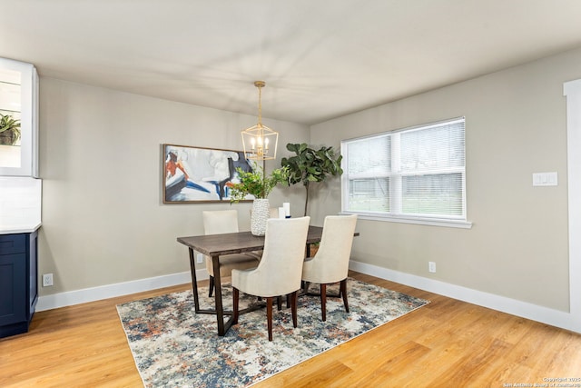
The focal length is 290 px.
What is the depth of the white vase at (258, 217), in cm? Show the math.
Edge pixels: (262, 198), (258, 236)
Actual span ≈ 38.8 cm
Span in pixels = √((262 - 258)² + (236 - 198)²) = 38 px
Depth = focal length × actual span / span in pixels = 290 × 38.8 / 38 = 296.1 cm
